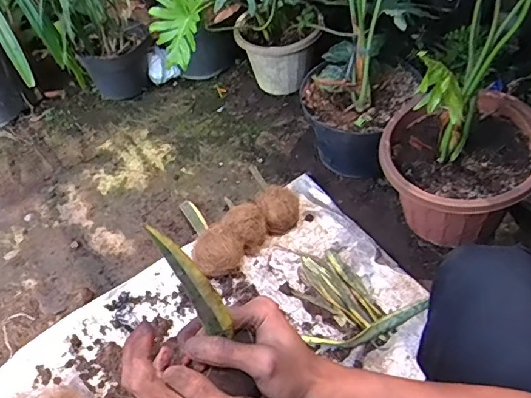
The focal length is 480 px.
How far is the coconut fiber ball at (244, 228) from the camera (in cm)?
106.9
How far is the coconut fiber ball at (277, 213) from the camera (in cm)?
110.0
